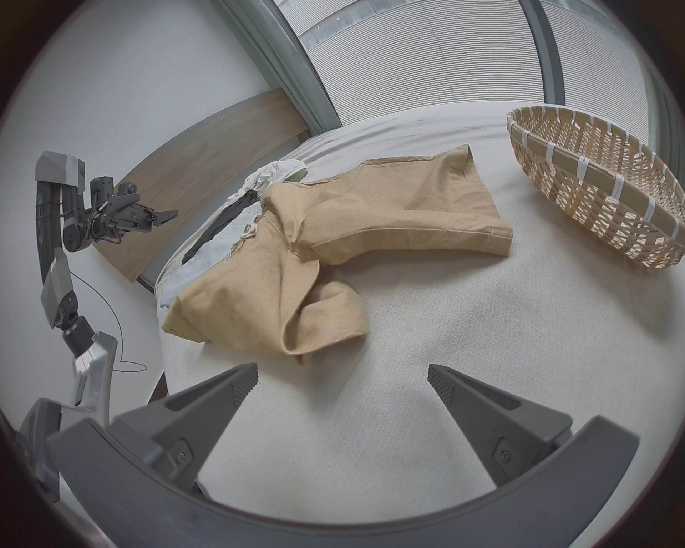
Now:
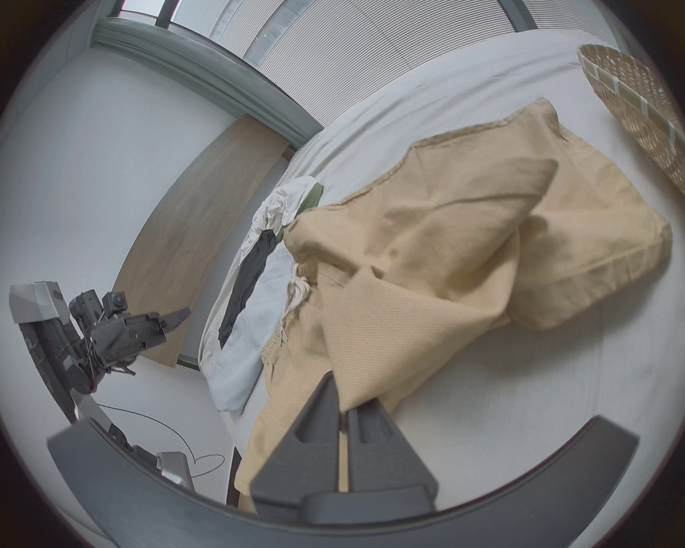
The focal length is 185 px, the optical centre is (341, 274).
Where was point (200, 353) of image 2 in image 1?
[160, 277]
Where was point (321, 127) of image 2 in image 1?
[339, 125]
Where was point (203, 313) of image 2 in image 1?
[175, 245]
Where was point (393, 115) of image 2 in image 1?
[381, 136]
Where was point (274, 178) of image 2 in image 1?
[281, 154]
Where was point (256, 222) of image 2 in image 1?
[247, 182]
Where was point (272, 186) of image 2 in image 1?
[274, 159]
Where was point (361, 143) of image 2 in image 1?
[348, 150]
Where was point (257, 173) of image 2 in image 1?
[268, 143]
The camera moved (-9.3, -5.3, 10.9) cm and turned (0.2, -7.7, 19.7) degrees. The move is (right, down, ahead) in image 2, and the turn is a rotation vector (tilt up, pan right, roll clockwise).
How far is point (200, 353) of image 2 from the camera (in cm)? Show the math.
Match in image 1: (160, 277)
Lens distortion: too large to triangulate
Estimated depth: about 61.4 cm
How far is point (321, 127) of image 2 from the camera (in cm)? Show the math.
Match in image 1: (339, 125)
Lens distortion: too large to triangulate
Estimated depth: about 101.6 cm
